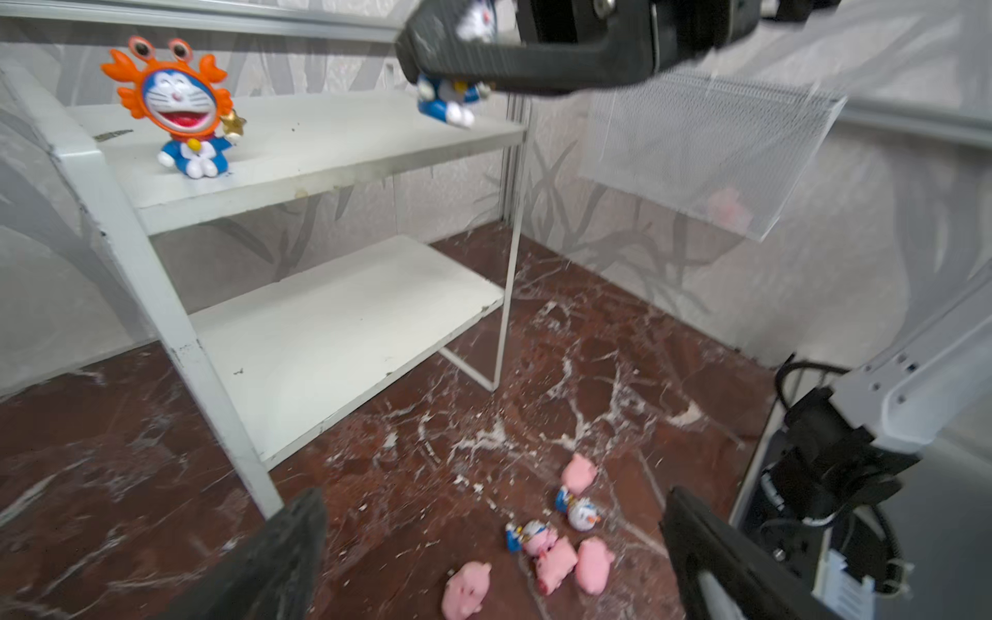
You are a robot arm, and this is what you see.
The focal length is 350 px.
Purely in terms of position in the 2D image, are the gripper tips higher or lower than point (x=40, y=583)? higher
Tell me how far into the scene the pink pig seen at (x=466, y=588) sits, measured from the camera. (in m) 0.308 m
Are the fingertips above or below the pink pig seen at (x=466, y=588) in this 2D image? above
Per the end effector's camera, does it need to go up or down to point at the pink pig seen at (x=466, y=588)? down
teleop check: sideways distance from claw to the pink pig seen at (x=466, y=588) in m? left 0.022 m
